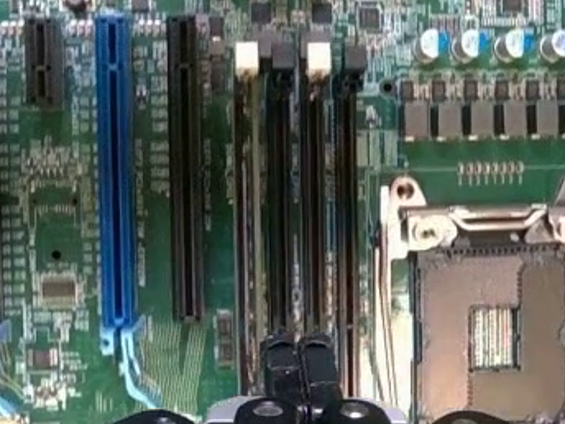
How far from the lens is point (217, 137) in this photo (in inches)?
7.73

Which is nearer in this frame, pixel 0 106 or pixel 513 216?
pixel 0 106

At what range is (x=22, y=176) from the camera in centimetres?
19.0

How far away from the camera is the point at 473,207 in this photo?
0.206m

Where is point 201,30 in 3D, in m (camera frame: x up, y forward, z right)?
(0.055, 0.193, -0.025)

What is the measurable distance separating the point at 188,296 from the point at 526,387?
11.2 centimetres

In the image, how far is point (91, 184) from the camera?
0.633 ft

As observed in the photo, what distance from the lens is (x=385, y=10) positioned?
200mm

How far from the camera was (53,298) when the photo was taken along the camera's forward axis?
0.194 metres

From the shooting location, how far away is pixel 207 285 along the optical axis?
20.0 cm

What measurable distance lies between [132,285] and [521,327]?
123 mm

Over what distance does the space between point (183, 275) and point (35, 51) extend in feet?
0.253

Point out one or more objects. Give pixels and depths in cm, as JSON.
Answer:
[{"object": "motherboard", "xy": [68, 222], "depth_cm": 19.3}]

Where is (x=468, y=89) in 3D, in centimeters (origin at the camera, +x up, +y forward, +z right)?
(3.8, 20.4, 5.8)

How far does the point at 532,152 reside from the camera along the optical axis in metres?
0.209

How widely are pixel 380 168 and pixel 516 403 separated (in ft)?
0.285
